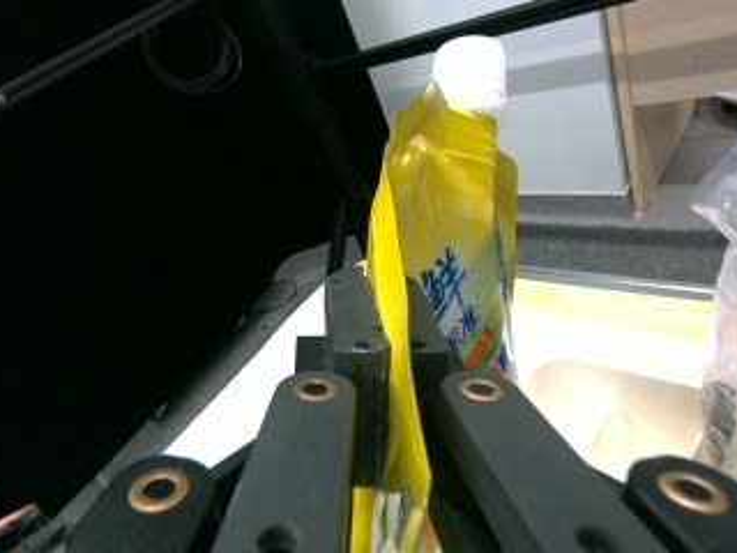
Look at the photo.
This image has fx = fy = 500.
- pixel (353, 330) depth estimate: 9 centimeters
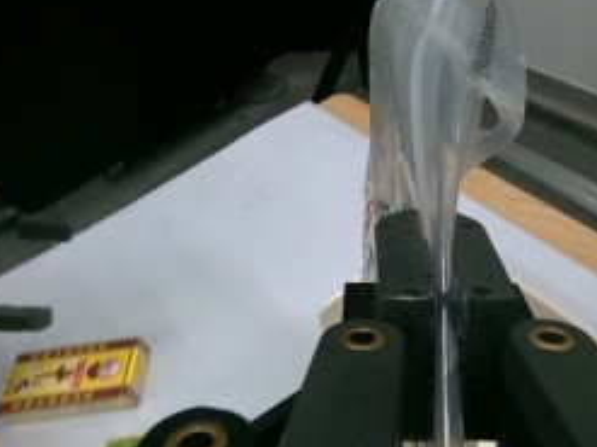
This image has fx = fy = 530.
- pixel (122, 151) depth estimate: 162 centimeters
